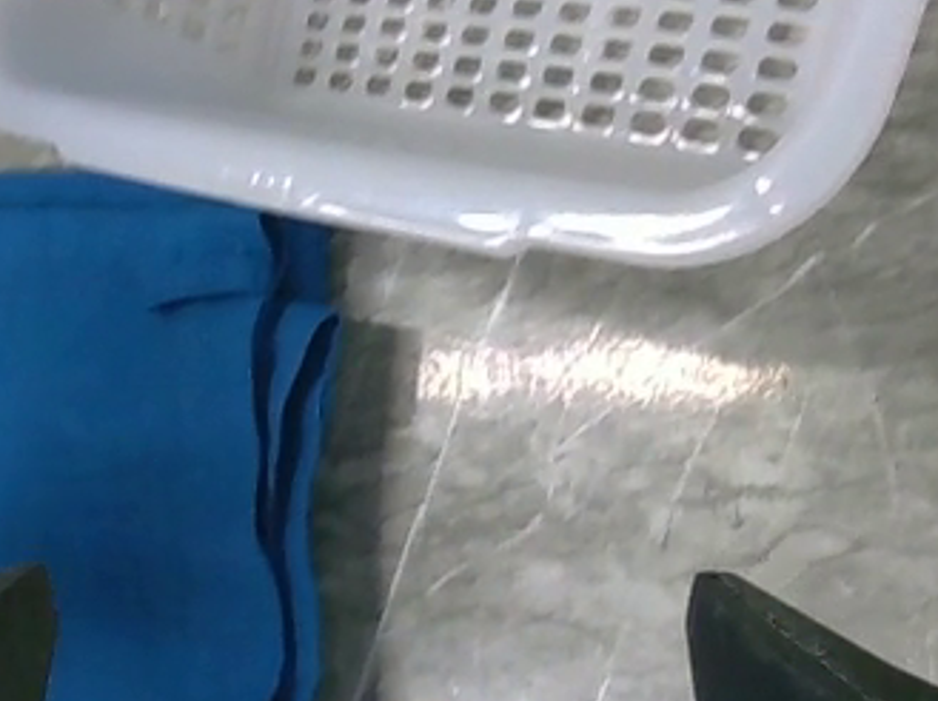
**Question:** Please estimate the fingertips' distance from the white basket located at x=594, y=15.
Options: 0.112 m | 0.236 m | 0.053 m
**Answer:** 0.236 m

